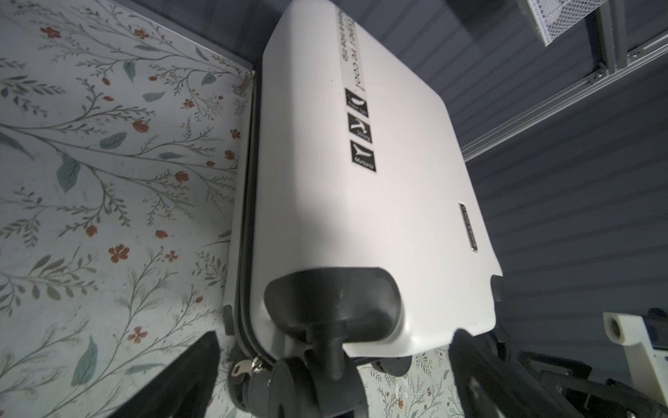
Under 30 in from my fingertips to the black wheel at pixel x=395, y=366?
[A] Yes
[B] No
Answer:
A
